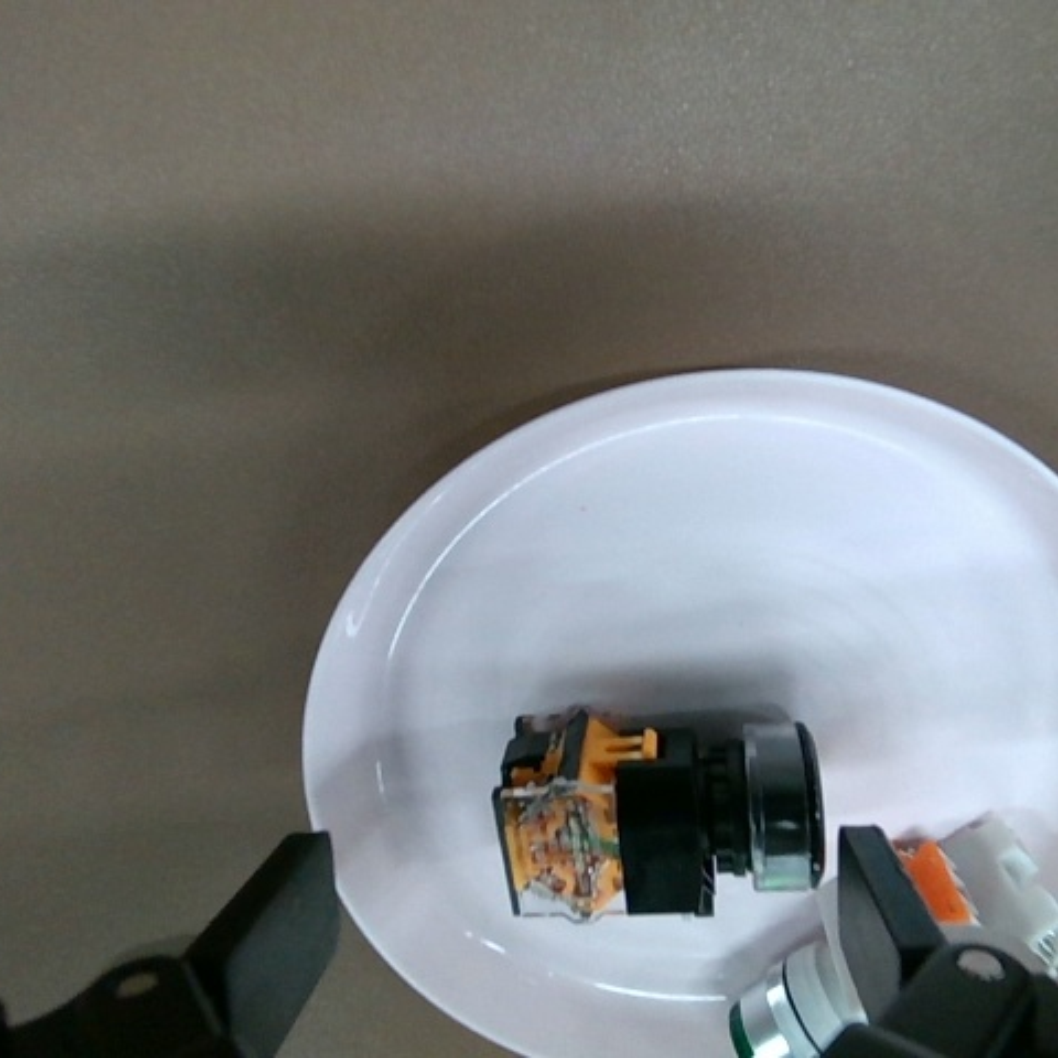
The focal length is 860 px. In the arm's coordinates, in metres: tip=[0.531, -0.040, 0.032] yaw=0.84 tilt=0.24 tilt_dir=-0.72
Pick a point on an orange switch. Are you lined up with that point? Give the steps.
Orange switch: pixel (649, 810)
Spot straight below the gripper: (588, 805)
Gap right in the picture ≈ 0.012 m
Gap up in the picture ≈ -0.001 m
Picture right, in the arm's axes = (cos(yaw), sin(yaw)) = (cos(0.84), sin(0.84)) = (0.667, 0.745)
Picture up, in the arm's axes = (-sin(yaw), cos(yaw)) = (-0.745, 0.667)
Move = gap right × picture right + gap up × picture up = 0.012 × (0.667, 0.745) + (-0.001) × (-0.745, 0.667) = (0.009, 0.008) m
Goal = tip + move = (0.531, -0.040) + (0.009, 0.008) = (0.540, -0.032) m
Length of the move = √(0.009² + 0.008²) = 0.012 m
Lined up (within 0.02 m)? 0.012 < 0.02, so yes
